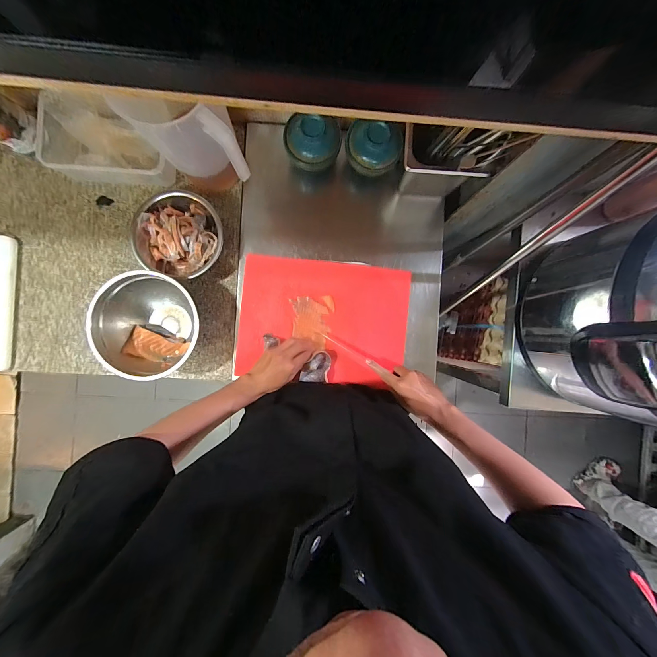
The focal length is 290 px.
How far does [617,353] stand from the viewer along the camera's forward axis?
0.434 metres

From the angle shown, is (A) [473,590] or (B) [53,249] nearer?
(A) [473,590]

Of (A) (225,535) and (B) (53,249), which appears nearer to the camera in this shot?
(A) (225,535)

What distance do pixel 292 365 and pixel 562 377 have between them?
0.621 metres

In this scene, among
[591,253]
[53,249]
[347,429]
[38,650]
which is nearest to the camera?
[38,650]

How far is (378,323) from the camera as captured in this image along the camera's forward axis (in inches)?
26.44

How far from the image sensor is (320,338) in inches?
25.79

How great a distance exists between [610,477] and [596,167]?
211.3 centimetres

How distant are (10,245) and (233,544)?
90.6cm

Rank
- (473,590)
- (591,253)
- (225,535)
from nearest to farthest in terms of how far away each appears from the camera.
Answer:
(473,590), (225,535), (591,253)

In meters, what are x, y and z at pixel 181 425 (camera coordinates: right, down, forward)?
(-0.240, 0.158, 0.469)

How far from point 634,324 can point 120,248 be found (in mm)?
988

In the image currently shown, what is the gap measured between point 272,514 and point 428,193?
2.280 feet

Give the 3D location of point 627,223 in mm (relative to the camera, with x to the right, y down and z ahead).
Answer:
(582, -205, 561)

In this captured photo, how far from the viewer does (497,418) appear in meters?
1.654

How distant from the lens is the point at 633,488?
5.434ft

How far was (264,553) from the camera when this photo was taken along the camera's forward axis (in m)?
0.238

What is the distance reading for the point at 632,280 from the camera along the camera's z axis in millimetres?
420

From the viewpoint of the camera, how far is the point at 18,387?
1604 mm

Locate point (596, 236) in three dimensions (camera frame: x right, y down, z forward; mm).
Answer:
(562, -192, 603)

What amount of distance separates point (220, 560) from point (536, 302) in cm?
69.7

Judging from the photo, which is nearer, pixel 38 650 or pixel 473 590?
pixel 38 650

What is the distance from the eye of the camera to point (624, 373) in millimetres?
424
